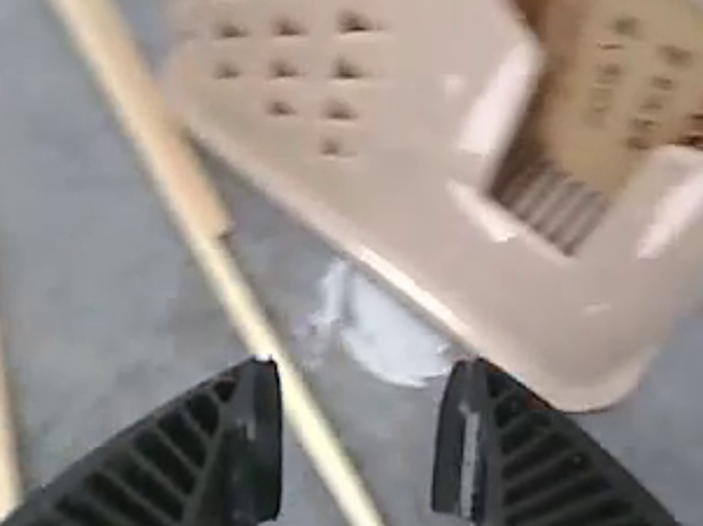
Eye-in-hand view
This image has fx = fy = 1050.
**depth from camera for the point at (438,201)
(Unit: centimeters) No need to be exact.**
Approx. 23 centimeters

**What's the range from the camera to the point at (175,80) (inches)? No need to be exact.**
Approx. 11 inches

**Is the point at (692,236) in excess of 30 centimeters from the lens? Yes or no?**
No

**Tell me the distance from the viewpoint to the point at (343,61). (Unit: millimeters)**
Approx. 208 millimeters

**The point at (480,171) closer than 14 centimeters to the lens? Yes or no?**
No

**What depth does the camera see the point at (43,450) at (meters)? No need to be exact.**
Approx. 0.23 meters

